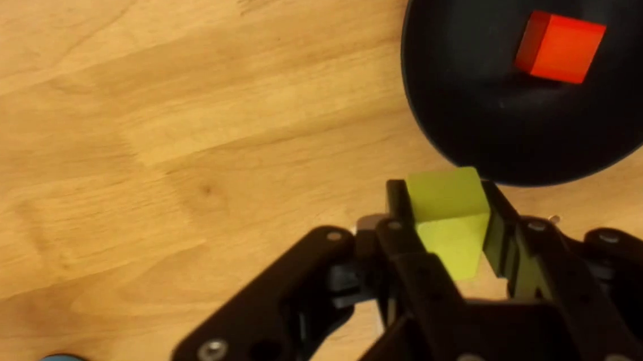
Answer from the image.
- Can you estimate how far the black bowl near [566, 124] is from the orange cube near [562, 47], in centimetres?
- 5.6 centimetres
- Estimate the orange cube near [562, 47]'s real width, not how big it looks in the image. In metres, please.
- 0.044 metres
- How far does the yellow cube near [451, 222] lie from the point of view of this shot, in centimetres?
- 14.6 centimetres
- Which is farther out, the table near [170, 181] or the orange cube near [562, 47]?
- the table
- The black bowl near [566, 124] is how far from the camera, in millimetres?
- 282 millimetres
